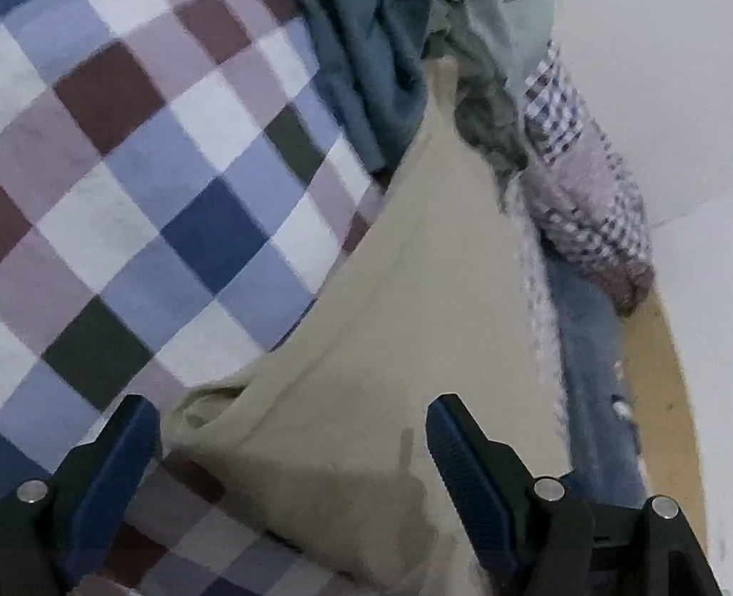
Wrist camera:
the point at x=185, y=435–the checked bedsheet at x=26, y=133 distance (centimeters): 9.3
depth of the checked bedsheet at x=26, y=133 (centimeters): 7.7
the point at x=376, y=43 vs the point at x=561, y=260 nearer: point at x=376, y=43
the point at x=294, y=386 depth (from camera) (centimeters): 13.4
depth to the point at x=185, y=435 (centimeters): 11.2
